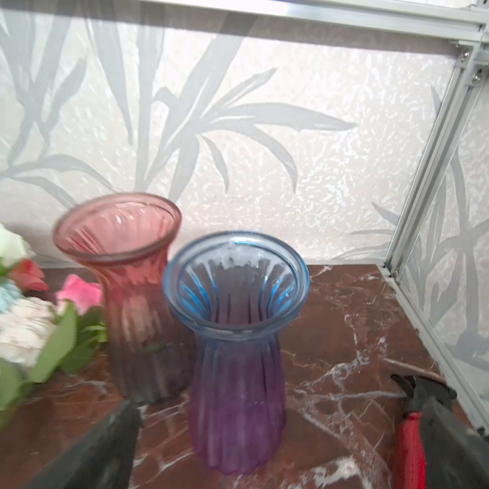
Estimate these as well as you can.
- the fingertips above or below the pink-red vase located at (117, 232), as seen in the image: below
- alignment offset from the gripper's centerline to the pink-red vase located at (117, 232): left by 6.0 in / down by 0.8 in
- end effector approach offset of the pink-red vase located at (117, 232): 7.7 in
